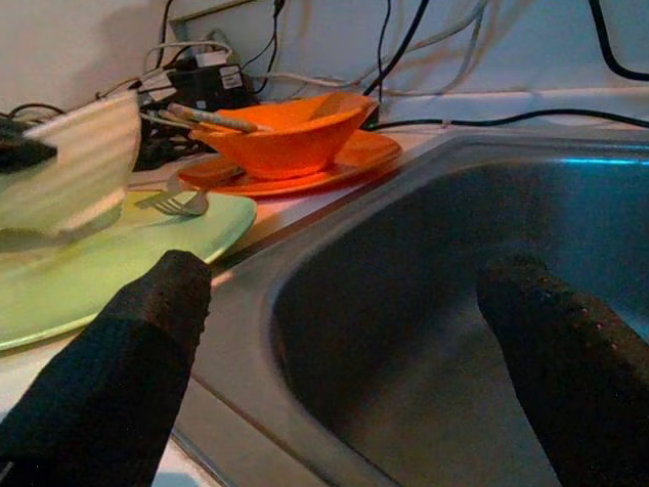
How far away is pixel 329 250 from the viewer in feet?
0.932

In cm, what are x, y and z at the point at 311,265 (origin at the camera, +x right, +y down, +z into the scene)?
(-0.8, 1.4, 26.8)

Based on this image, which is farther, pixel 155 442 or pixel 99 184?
pixel 99 184

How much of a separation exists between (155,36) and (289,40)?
0.339 m

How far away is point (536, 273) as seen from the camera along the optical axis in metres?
0.086

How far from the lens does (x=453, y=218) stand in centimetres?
38.7

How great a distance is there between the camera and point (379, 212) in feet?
1.068

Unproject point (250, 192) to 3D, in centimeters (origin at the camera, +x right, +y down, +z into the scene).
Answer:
(-6.5, -4.4, 35.7)

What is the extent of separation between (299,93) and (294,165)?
13.30 inches

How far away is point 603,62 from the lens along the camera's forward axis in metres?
0.394

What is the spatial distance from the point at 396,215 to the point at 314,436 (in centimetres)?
23.0

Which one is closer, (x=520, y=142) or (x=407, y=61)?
(x=520, y=142)

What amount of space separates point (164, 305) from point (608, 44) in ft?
1.365

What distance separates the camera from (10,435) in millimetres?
53

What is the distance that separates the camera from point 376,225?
323 millimetres

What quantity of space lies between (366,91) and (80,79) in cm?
55.1

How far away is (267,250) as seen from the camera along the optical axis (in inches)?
10.74

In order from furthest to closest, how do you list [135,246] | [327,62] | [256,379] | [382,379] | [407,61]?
[327,62]
[407,61]
[382,379]
[135,246]
[256,379]

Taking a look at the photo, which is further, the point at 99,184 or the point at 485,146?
the point at 485,146

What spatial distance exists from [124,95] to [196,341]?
0.265 m

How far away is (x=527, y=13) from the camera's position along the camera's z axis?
0.414m

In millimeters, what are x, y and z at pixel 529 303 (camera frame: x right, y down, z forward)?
(41, 12, 81)

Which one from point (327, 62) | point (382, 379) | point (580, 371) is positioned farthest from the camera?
point (327, 62)
